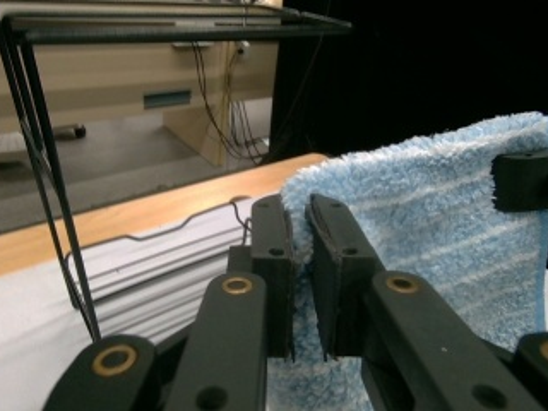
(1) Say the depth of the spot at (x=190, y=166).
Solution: about 1.8 meters
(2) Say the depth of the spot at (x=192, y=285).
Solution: about 0.4 meters
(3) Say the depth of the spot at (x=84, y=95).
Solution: about 1.3 meters
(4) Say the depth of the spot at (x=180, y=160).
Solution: about 1.9 meters
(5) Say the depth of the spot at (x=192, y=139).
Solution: about 2.0 meters
